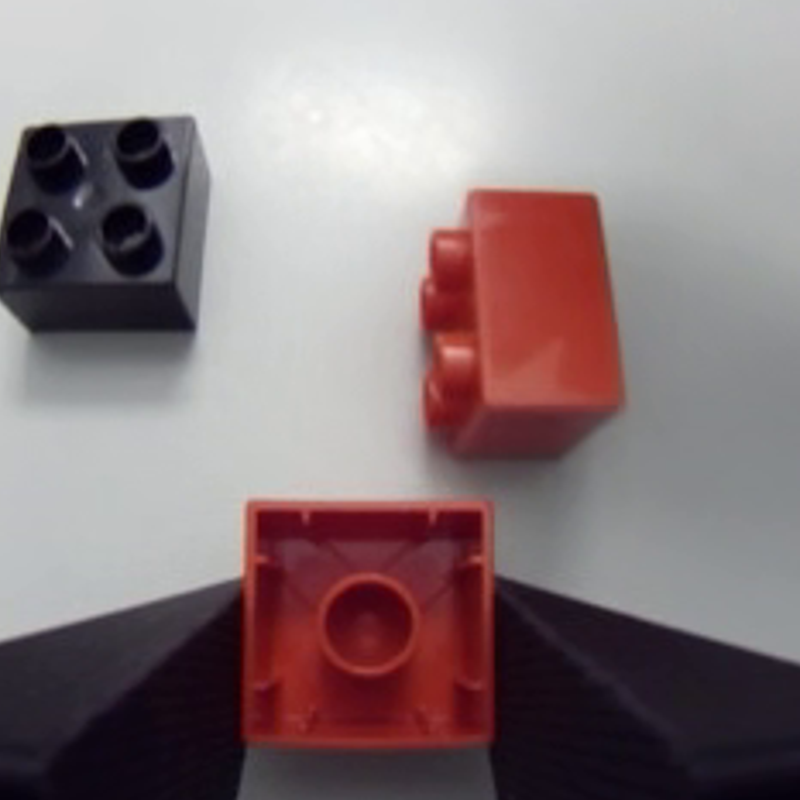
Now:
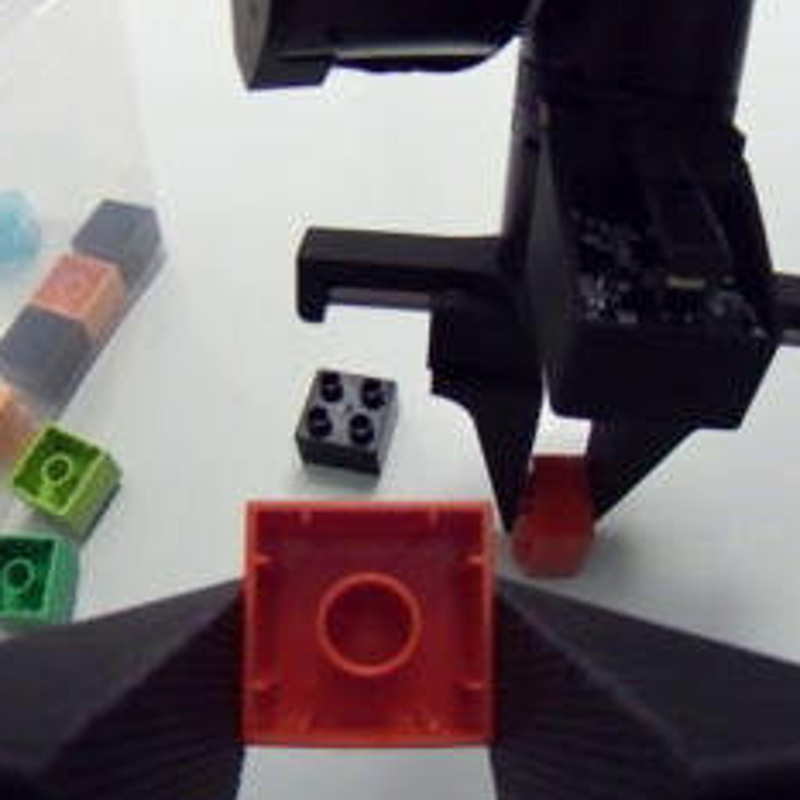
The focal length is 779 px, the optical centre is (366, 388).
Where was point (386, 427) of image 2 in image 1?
[186, 221]
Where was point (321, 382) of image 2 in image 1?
[31, 156]
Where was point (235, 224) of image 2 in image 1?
out of view
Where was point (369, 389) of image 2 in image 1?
[134, 146]
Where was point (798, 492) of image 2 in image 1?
out of view
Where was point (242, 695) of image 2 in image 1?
on the gripper
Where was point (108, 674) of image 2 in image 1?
on the gripper
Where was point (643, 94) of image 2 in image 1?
out of view
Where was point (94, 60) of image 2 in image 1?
out of view
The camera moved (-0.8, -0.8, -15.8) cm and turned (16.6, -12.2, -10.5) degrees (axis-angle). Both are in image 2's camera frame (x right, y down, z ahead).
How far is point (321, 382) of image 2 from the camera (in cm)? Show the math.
Match in image 1: (31, 156)
Lens distortion: too large to triangulate
Depth by eye ≈ 29.1 cm
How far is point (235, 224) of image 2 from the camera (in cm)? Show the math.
Match in image 1: out of view, so can't triangulate
Depth by eye ≈ 37.6 cm
